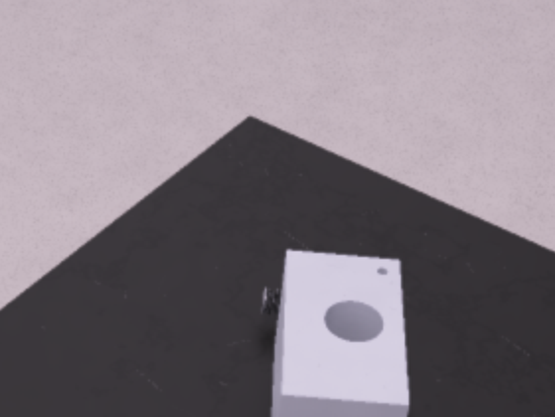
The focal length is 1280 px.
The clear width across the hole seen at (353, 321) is 30 millimeters.
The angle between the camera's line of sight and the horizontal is 38 degrees.
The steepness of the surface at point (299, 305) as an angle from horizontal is 0 degrees.
